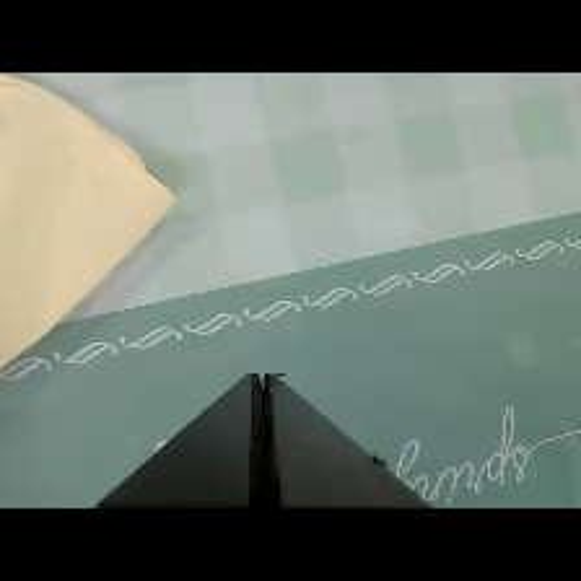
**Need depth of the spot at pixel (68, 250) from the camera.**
32.5cm

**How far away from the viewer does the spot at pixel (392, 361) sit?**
35.9cm

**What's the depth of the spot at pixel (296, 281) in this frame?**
35.1cm

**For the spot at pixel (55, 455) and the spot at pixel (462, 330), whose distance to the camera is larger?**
The spot at pixel (462, 330)

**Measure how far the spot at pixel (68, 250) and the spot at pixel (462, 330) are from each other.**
22.8cm

